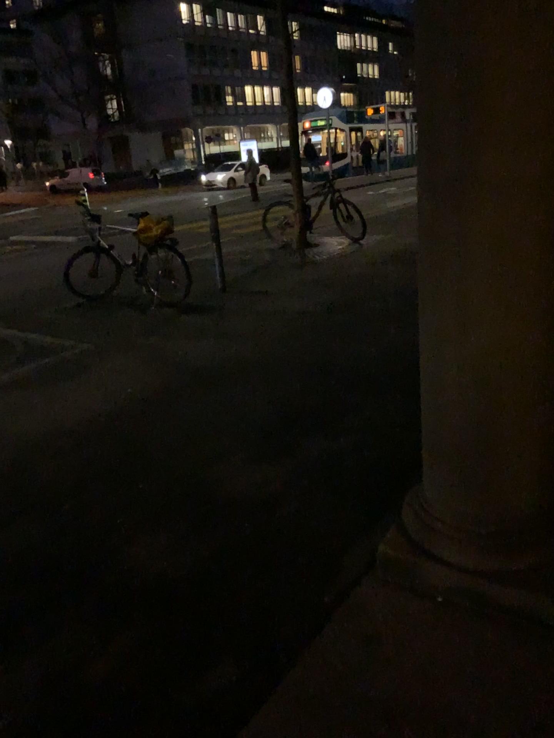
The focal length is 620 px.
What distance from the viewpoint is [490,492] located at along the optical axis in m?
1.88

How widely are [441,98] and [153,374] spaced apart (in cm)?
319

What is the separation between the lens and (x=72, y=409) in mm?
3916

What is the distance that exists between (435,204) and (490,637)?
49.2 inches

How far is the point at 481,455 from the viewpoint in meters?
1.85

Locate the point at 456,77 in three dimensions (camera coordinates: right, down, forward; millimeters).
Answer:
(447, -703, 1529)

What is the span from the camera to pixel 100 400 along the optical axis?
13.2 feet

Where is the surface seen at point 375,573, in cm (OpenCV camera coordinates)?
(34, 73, 210)

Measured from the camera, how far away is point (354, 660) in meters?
1.76

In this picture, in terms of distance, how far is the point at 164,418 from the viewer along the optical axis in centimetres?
365

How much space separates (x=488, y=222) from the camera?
1.61 metres

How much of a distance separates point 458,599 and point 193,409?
2.15 m

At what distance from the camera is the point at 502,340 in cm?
171

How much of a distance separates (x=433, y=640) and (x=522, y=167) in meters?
1.34

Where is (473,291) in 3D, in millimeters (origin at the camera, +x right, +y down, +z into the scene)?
(541, -191, 1688)

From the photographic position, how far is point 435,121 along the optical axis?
160 cm
